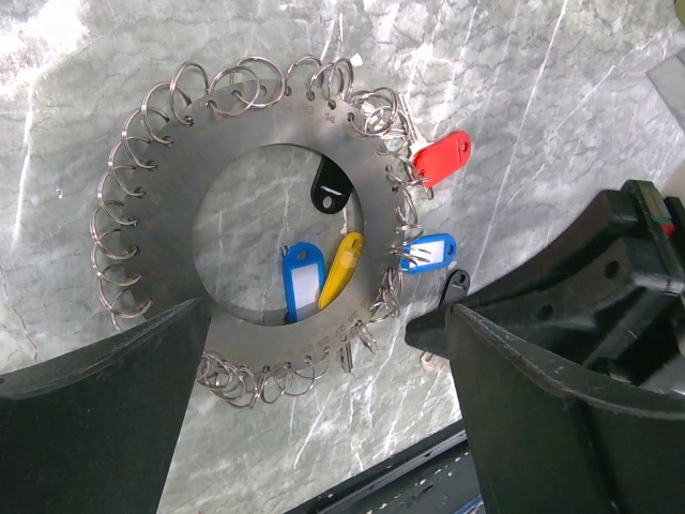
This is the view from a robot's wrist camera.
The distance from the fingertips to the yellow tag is 75 millimeters.
